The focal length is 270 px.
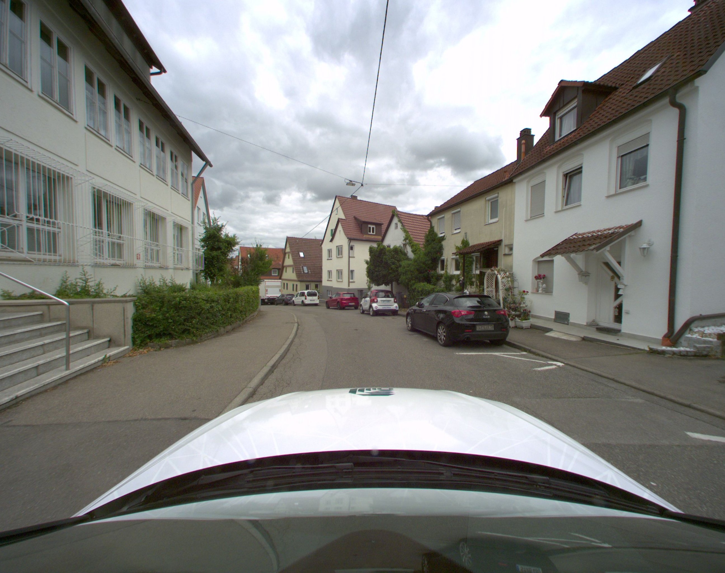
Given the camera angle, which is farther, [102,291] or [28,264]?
[102,291]

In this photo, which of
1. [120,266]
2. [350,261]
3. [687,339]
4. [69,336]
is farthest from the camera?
[350,261]

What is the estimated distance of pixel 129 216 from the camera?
8.74 m

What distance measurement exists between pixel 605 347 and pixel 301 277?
37.8 m

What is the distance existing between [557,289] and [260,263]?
16612 mm

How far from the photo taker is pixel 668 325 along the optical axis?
621 cm

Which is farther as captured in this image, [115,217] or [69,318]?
[115,217]

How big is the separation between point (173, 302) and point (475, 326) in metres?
7.14

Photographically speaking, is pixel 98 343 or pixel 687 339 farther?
pixel 687 339

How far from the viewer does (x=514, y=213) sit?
11780 mm

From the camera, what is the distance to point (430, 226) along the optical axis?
61.2ft

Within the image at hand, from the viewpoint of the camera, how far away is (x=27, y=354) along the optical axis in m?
3.93

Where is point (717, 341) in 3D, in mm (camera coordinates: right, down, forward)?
(6939, 1107, 5386)

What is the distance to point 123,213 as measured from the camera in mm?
8716

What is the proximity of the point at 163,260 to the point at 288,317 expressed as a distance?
19.5 feet

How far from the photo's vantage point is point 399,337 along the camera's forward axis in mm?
8500

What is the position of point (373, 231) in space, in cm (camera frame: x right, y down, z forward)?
(86, -709, 3675)

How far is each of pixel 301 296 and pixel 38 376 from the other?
27178mm

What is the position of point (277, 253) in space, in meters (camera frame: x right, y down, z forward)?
(-20.91, -7.15, 62.93)

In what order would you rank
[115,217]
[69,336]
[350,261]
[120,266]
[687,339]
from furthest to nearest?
1. [350,261]
2. [115,217]
3. [120,266]
4. [687,339]
5. [69,336]

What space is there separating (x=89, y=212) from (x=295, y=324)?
690cm

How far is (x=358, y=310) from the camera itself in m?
20.7

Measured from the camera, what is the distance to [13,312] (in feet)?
15.3
